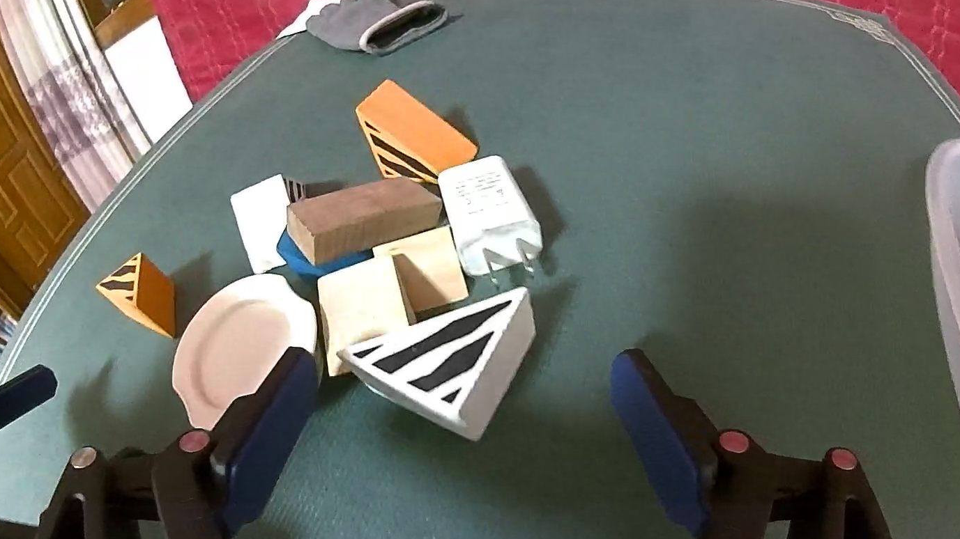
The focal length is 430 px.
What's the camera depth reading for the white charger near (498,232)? 147 mm
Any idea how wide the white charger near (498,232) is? 28 mm
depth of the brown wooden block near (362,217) 157 mm
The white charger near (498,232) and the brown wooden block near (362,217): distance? 50 mm
